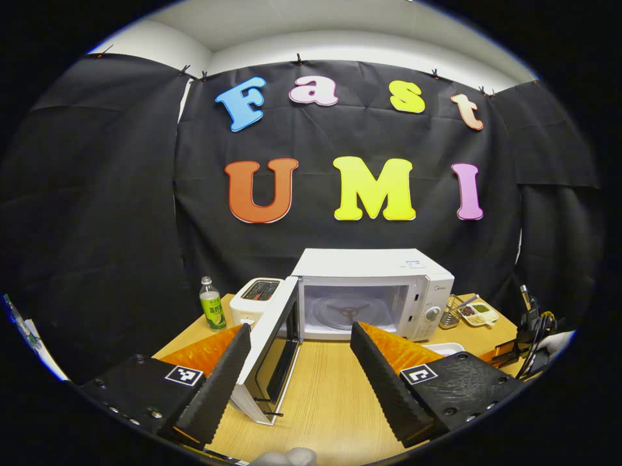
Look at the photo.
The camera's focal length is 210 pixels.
How far is the green-labelled bottle at <211, 309> away from the white toaster at <256, 296>, in metres? -> Approx. 0.151 m
Where along the depth axis is the white toaster at <256, 296>, counting from the camera, in metres? -> Approx. 0.501 m
Work out how far pixel <219, 277> is from the camera's viewpoint. Measure in metres. -> Approx. 0.847 m
distance from pixel <385, 129> to pixel <219, 277>, in metres? -> Approx. 1.056 m
Does pixel <179, 314> or the green-labelled bottle at <211, 309> sit farther from the camera? -> Pixel <179, 314>
Estimate how far from the lens pixel <262, 352> is. Measure in metres. -> Approx. 0.216 m
What depth would a depth sensor at the camera report for pixel <385, 129>, in metres? -> Approx. 0.769 m
